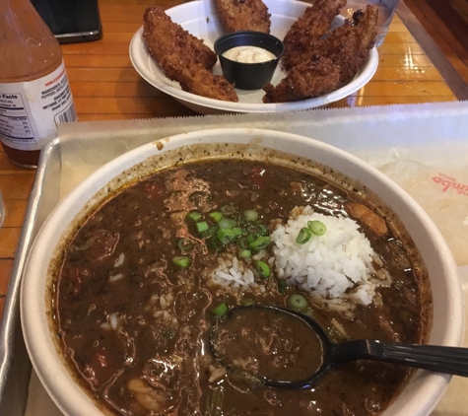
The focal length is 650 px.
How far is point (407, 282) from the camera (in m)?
0.467
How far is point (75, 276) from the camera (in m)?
0.461
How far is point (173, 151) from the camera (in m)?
0.525
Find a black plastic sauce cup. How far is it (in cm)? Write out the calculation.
Pixel: (248, 69)
Endpoints: (220, 59), (282, 55)
Size in the image = √((282 − 220)² + (59 − 55)²) = 62 px
Actual size ≈ 6.0 cm
Distance = focal length × actual size ÷ size in the image = 650 × 6.0 ÷ 62 = 62.9 cm
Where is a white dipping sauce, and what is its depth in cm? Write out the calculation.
Pixel: (248, 54)
Endpoints: (223, 53), (275, 56)
Size in the image = √((275 − 223)² + (56 − 53)²) = 52 px
Actual size ≈ 5.2 cm
Distance = focal length × actual size ÷ size in the image = 650 × 5.2 ÷ 52 = 65.0 cm
